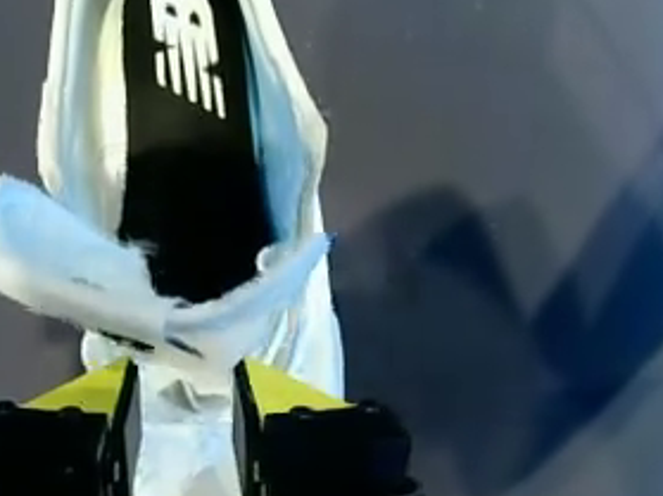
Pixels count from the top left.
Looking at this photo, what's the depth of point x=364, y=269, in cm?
24.5 centimeters.
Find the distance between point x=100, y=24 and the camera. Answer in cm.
16.1 centimeters.
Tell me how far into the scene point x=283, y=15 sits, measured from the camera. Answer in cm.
23.4 centimeters.
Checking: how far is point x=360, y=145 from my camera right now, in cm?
24.3 centimeters.
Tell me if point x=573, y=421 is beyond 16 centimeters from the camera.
Yes.
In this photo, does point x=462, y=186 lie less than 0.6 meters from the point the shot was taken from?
Yes.
